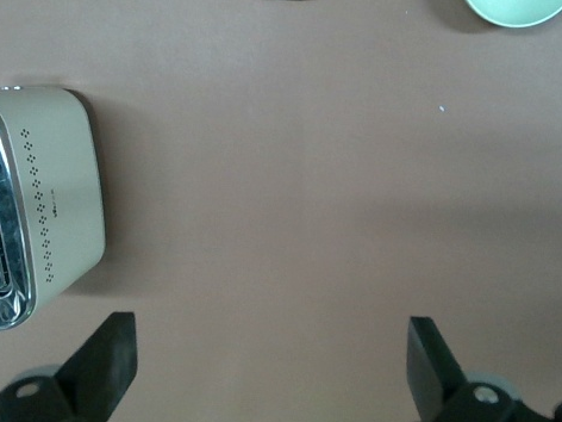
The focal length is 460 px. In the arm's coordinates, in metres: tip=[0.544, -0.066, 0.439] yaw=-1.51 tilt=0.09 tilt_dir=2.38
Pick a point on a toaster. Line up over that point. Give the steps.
Toaster: at (10, 216)
Where the gripper would land: (316, 164)
Error right in the picture ≈ -0.297 m
Error up in the picture ≈ -0.023 m
Picture right, in the arm's axes = (cos(yaw), sin(yaw)) = (cos(-1.51), sin(-1.51)) = (0.061, -0.998)
Picture up, in the arm's axes = (-sin(yaw), cos(yaw)) = (0.998, 0.061)
Move = error right · picture right + error up · picture up = -0.297 · (0.061, -0.998) + (-0.023) · (0.998, 0.061) = (-0.041, 0.295) m
New position = tip + move = (0.544, -0.066) + (-0.041, 0.295) = (0.503, 0.229) m
Distance to move = √((-0.041)² + 0.295²) = 0.298 m
Lined up already (within 0.02 m)? 0.298 ≥ 0.02, so no
